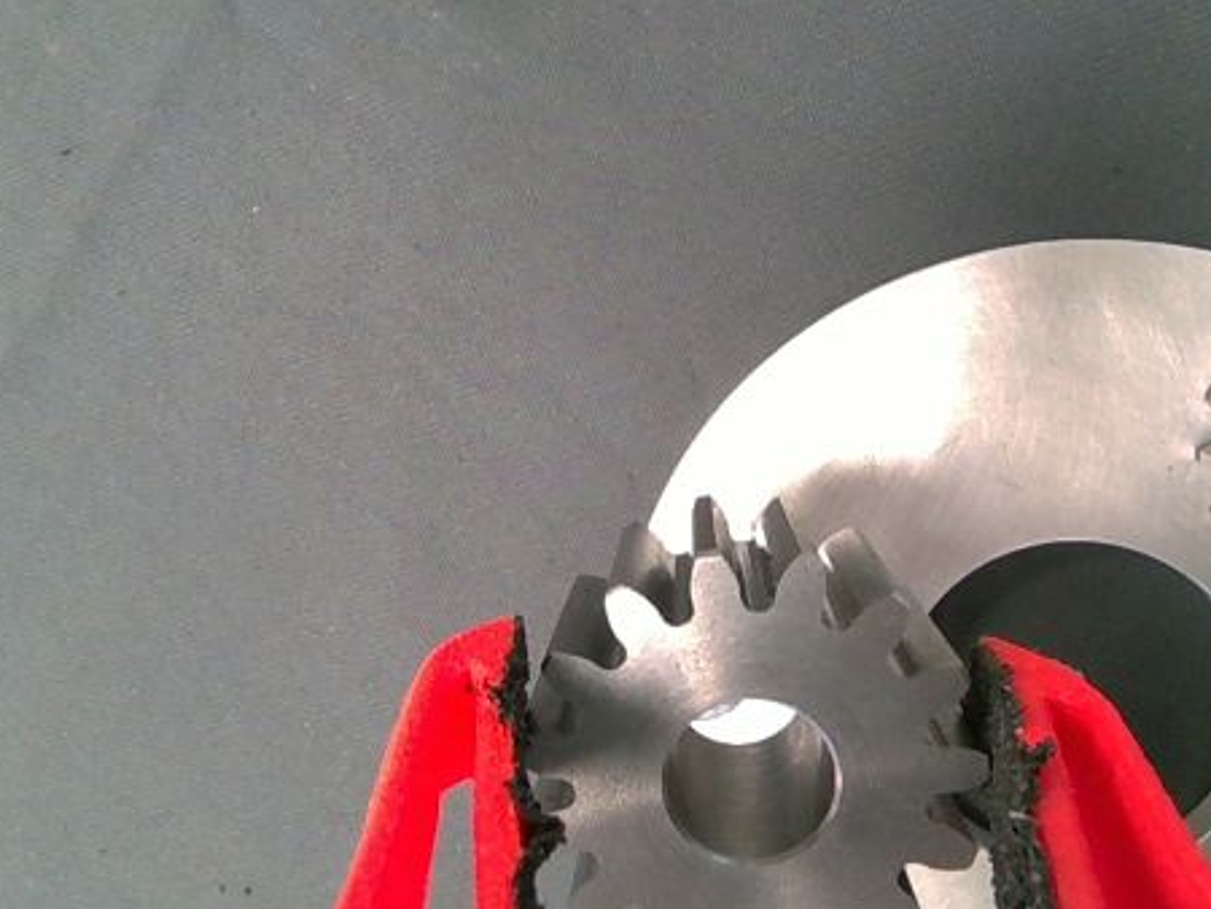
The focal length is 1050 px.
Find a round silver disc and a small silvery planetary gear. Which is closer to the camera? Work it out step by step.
Round silver disc: at (999, 402), depth: about 14.9 cm
Small silvery planetary gear: at (744, 757), depth: about 9.7 cm
Compare the depths: 9.7 < 14.9
Answer: small silvery planetary gear
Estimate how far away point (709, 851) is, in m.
0.088
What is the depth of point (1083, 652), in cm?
15.5
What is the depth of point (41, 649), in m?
0.189
